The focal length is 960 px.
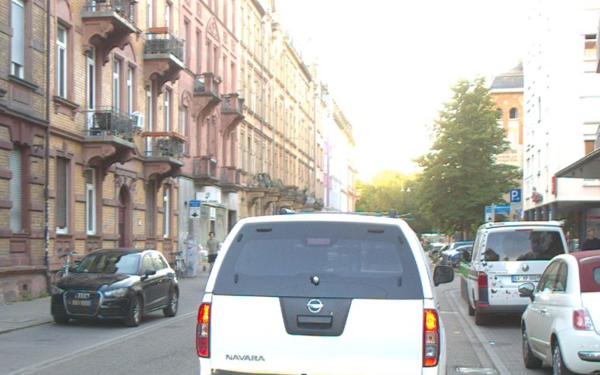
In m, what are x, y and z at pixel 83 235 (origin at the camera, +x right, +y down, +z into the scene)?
(-6.48, 1.36, 28.16)

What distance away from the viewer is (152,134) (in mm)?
34830

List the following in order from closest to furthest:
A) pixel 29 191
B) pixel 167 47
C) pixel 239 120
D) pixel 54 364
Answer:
pixel 54 364 < pixel 29 191 < pixel 167 47 < pixel 239 120

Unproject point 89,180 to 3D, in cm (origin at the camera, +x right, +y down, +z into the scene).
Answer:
(-655, -21, 2930)

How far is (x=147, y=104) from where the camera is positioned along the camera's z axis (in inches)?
1403

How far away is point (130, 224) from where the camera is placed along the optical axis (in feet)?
110

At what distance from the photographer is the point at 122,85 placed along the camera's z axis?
32.7 metres

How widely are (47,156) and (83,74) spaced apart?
3.92 meters

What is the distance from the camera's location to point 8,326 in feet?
54.4

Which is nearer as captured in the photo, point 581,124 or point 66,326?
point 66,326

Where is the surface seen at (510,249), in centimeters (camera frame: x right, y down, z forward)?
(408, 117, 1898)

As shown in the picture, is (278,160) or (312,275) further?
(278,160)

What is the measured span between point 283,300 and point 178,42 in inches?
1215

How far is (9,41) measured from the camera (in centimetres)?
2334

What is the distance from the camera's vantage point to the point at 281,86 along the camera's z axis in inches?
2805

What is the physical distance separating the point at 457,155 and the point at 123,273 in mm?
50593

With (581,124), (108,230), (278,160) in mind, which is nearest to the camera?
(108,230)

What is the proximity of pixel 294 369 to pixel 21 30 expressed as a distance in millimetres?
20095

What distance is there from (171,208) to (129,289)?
841 inches

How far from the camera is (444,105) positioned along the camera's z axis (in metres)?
68.7

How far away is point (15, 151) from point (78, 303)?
800cm

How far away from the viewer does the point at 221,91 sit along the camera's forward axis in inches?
1927

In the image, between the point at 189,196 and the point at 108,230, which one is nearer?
the point at 108,230
